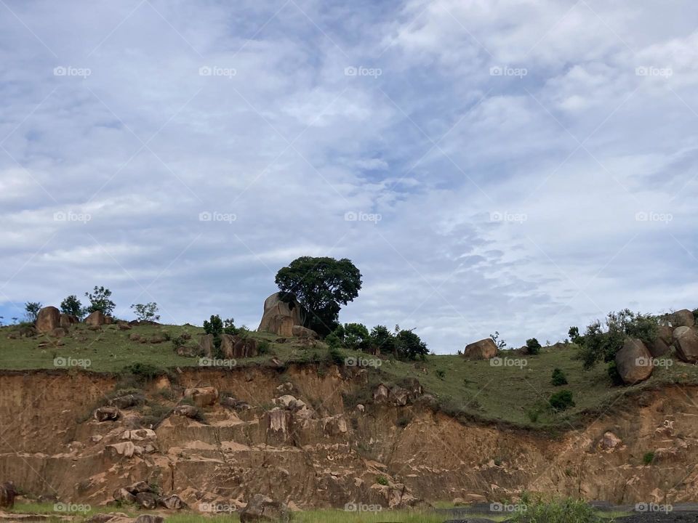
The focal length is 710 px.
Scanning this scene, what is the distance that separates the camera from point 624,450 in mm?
45219

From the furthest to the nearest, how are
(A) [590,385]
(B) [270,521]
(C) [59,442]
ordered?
(A) [590,385] > (C) [59,442] > (B) [270,521]

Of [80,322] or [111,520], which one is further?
[80,322]

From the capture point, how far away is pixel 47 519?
2934 cm

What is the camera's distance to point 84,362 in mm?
44375

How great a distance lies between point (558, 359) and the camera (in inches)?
2537

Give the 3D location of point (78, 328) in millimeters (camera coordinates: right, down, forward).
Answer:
(-20668, 5132, 53906)

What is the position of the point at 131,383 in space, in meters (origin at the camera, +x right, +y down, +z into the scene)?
(-13.34, 7.48, 43.41)

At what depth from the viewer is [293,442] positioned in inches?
1652

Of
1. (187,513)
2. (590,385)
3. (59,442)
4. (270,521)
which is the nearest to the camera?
(270,521)

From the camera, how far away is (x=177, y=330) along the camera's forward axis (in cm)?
5756

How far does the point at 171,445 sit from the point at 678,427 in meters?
31.5

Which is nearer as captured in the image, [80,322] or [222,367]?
[222,367]

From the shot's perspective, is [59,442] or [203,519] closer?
[203,519]

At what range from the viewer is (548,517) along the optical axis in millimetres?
21250

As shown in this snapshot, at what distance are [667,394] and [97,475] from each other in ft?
117

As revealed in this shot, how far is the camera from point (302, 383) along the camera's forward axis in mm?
47625

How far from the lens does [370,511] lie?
33156 millimetres

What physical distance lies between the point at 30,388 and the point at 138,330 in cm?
1381

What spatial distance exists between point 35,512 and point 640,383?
38560 mm

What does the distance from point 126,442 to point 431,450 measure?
62.8 ft

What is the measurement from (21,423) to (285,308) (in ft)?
93.7

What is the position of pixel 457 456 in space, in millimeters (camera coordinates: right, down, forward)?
(7069, 12695, 45938)
